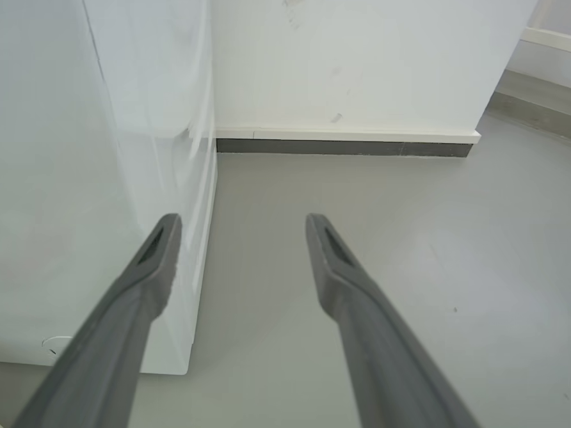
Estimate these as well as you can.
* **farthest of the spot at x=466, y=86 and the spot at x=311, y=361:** the spot at x=466, y=86
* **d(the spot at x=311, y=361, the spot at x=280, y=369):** 49 millimeters
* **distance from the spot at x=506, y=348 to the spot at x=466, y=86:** 569 millimeters
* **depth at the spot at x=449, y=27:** 688 millimeters
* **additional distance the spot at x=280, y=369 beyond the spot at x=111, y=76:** 318 millimeters
